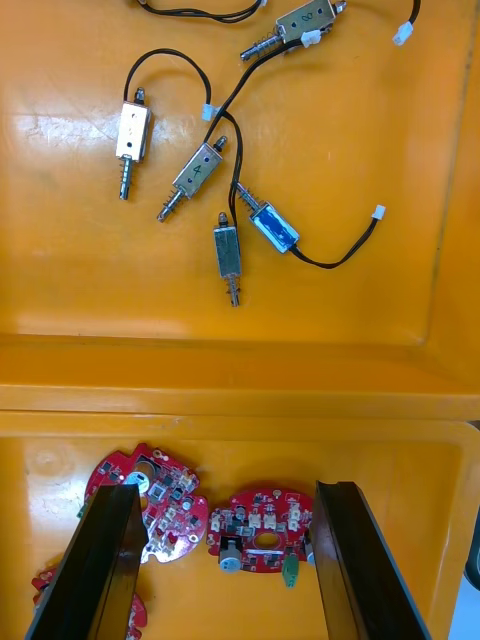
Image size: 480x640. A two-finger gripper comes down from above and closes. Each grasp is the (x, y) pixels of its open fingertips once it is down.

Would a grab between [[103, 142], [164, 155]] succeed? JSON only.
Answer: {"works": true}

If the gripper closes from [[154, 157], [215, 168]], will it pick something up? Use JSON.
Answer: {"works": false, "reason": "misses"}

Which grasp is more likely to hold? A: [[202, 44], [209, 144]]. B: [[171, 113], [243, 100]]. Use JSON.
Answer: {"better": "B", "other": "blocked"}

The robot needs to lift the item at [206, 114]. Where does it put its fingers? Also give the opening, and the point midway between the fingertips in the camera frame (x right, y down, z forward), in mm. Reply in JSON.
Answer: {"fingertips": [[181, 98], [229, 84]], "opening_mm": 28, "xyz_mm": [-14, -125, 223]}

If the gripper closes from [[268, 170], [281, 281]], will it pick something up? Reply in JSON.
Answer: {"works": true}

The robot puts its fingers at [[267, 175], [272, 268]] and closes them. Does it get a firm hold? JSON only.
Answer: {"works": true}

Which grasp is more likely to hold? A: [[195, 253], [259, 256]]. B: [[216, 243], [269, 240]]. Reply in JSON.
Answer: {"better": "A", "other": "blocked"}

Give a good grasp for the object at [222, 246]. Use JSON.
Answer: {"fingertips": [[200, 261], [256, 257]]}

